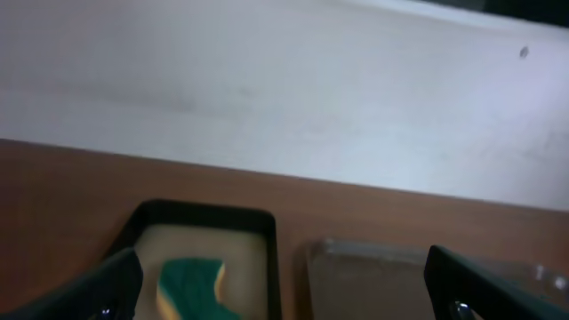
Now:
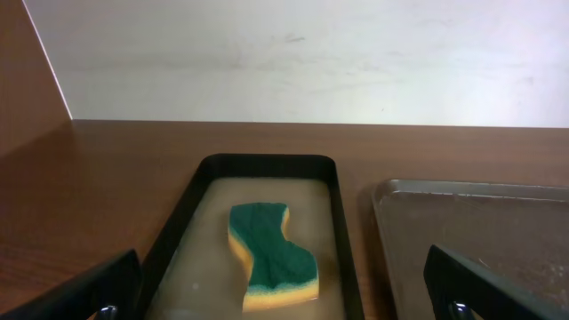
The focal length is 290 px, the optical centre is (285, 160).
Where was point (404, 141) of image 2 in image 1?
[340, 199]
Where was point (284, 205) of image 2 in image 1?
[220, 262]
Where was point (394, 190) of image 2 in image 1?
[327, 249]
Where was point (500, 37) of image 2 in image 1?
[422, 118]
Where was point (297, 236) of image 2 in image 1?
[229, 295]
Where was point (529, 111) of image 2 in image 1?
[442, 181]
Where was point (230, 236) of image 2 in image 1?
[159, 294]
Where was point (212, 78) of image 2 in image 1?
[160, 117]
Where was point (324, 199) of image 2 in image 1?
[260, 255]
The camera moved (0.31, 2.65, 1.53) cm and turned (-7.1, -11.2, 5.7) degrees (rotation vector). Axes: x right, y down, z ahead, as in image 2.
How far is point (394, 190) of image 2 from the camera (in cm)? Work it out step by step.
Match in image 1: (327, 249)
Lens distortion: small
With the camera's turn undone = (327, 249) rotated by (7.1, 11.2, -5.7) degrees = (392, 207)
Shift in y = 207 − 190 = 17 px
Pixels from centre = 207 − 160 = 47 px
Depth = (focal length × move down − pixels from centre × move ahead) ÷ shift = (290 × 2.65 − 47 × 1.53) ÷ 17 = (768.5 − 71.91) ÷ 17 = 696.59 ÷ 17 = 41.0 cm
